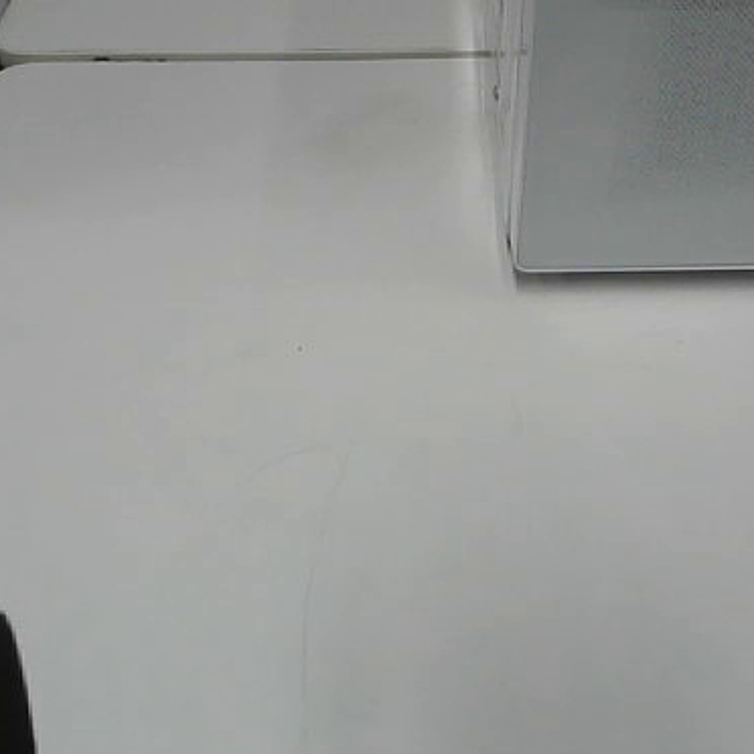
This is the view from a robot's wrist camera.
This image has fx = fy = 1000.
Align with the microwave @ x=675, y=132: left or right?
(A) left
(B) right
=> B
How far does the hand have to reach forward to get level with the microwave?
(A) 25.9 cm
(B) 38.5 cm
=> B
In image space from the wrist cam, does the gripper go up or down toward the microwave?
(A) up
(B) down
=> A
